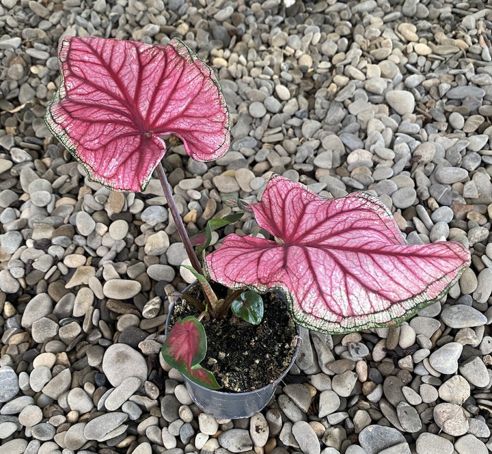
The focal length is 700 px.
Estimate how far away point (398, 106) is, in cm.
92.6
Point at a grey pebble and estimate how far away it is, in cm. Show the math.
Location: (123, 364)
Opposite edges: (102, 359), (146, 369)
Size in the image = √((146 - 102)² + (369 - 359)²) = 45 px
True size ≈ 4.7 cm
Distance from the camera = focal length · true size / size in the image = 700 · 4.7 / 45 = 73.1 cm
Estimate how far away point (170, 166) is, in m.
0.883
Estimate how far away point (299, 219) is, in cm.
59.3
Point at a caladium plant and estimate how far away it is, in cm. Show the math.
Location: (301, 225)
Opposite edges: (59, 54), (400, 321)
Size in the image = √((400 - 59)² + (321 - 54)²) = 433 px
True size ≈ 35.2 cm
Distance from the camera = focal length · true size / size in the image = 700 · 35.2 / 433 = 56.9 cm
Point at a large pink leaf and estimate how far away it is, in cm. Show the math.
Location: (336, 260)
Opposite edges: (223, 241), (455, 280)
Size in the image = √((455 - 223)² + (280 - 241)²) = 235 px
True size ≈ 18.1 cm
Distance from the camera = focal length · true size / size in the image = 700 · 18.1 / 235 = 53.9 cm
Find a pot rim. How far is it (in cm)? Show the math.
Location: (243, 392)
Opposite edges: (165, 329), (281, 379)
Size in the image = √((281 - 165)² + (379 - 329)²) = 126 px
True size ≈ 11.7 cm
Distance from the camera = focal length · true size / size in the image = 700 · 11.7 / 126 = 65.0 cm
